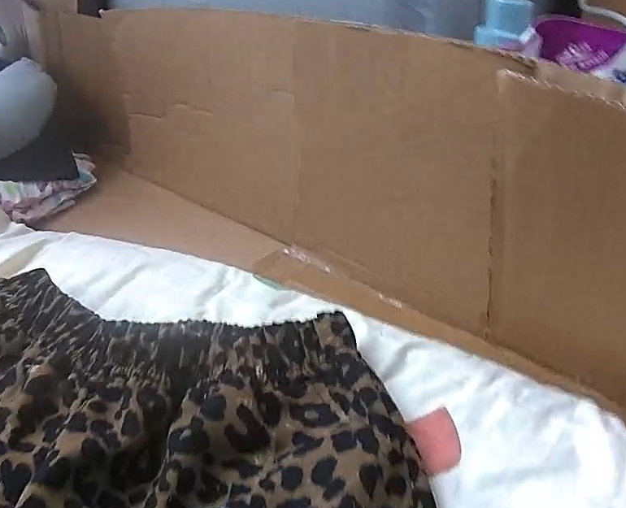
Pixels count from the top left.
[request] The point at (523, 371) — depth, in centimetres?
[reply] About 40.2 cm
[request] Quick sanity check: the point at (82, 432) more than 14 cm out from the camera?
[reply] Yes
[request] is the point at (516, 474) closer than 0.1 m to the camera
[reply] No
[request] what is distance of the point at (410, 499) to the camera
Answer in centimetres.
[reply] About 29.7 cm
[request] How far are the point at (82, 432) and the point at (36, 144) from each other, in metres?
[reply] About 0.477 m
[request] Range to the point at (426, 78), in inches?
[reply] About 15.2 in
